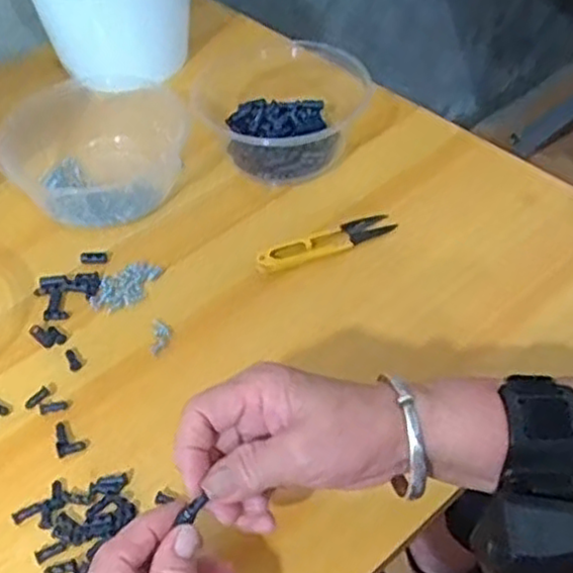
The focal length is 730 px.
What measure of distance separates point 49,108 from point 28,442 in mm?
273

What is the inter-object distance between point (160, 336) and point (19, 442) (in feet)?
0.346

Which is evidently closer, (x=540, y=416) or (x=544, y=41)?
(x=540, y=416)

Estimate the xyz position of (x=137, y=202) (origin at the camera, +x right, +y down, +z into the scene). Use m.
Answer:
(-0.110, -0.062, 0.539)

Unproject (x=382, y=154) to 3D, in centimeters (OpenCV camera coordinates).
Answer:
(7.2, -10.0, 55.8)

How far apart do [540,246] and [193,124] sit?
269 mm

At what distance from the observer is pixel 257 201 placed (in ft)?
1.766

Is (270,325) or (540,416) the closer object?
(540,416)

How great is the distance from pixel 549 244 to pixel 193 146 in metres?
0.270

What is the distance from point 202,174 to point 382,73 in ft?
1.794

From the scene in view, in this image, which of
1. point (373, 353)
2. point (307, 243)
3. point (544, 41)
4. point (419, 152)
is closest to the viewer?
point (373, 353)

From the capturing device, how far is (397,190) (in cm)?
53.7

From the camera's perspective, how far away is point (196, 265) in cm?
50.0

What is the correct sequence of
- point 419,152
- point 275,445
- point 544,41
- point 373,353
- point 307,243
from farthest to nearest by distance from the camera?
point 544,41
point 419,152
point 307,243
point 373,353
point 275,445

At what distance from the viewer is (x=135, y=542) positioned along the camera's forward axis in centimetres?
31.5

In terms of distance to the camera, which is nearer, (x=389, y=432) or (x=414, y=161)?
(x=389, y=432)

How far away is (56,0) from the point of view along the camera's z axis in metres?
0.591

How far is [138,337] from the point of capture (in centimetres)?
46.4

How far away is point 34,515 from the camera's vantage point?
38.2 centimetres

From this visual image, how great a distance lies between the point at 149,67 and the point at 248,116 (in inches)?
5.37

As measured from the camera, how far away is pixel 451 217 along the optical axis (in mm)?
528

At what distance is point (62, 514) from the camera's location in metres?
0.383

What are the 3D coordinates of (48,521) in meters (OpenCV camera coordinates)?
(-0.127, 0.125, 0.380)
